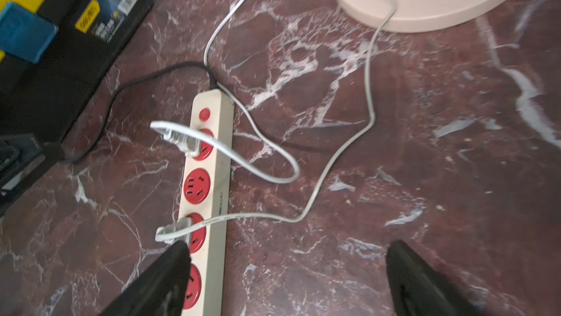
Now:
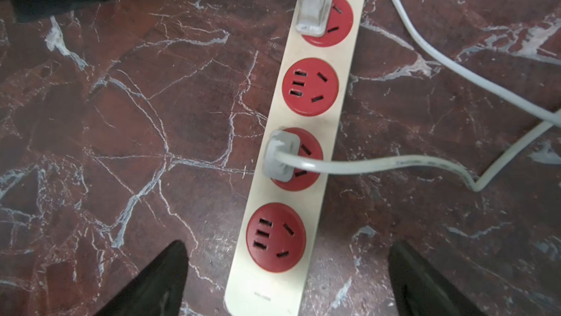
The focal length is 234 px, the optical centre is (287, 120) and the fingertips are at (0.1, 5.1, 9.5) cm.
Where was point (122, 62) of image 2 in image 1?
[115, 197]
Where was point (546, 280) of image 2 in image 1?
[350, 269]
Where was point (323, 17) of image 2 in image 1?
[194, 146]
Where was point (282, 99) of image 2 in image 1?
[184, 197]
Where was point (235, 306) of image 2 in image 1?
out of view
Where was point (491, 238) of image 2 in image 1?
[317, 250]
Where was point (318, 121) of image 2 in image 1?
[202, 205]
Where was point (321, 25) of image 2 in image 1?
[195, 150]
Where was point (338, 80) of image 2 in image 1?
[210, 177]
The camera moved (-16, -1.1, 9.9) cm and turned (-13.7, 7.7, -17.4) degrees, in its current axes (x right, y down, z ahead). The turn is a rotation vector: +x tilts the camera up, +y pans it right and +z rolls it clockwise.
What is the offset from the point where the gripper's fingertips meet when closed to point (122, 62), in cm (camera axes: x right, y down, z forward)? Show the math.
Same point in image 1: (115, 197)
Lens distortion: small
Without the rotation = (115, 197) rotated by (13.7, -7.7, 17.4) degrees = (58, 81)
Disparity in x = 58 - 122 = -64 px
Pixels from centre = 58 - 287 = -229 px
Depth = (focal length × move right - pixels from centre × move ahead) / disparity = (234 × (-16) - (-229) × 9.9) / (-64) = (-3744 - (-2267.1)) / (-64) = -1476.9 / (-64) = 23.1 cm
Right of the camera ≈ -16.5 cm
Down from the camera ≈ -5.3 cm
From the fingertips = (right, down, depth) - fingertips = (-16.5, -5.3, 23.1) - (0.1, 5.1, 9.5) = (-16.6, -10.4, 13.6) cm
Between the fingers? no
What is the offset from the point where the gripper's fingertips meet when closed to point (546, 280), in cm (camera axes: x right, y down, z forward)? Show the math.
Same point in image 1: (350, 269)
Lens distortion: small
Without the rotation = (350, 269) rotated by (13.7, -7.7, 17.4) degrees = (279, 204)
Disparity in x = 279 - 546 = -267 px
Pixels from centre = 279 - 287 = -8 px
Depth = (focal length × move right - pixels from centre × move ahead) / disparity = (234 × (-16) - (-8) × 9.9) / (-267) = (-3744 - (-79.2)) / (-267) = -3664.8 / (-267) = 13.7 cm
Right of the camera ≈ 15.2 cm
Down from the camera ≈ 8.8 cm
From the fingertips = (right, down, depth) - fingertips = (15.2, 8.8, 13.7) - (0.1, 5.1, 9.5) = (15.1, 3.7, 4.2) cm
Between the fingers? no
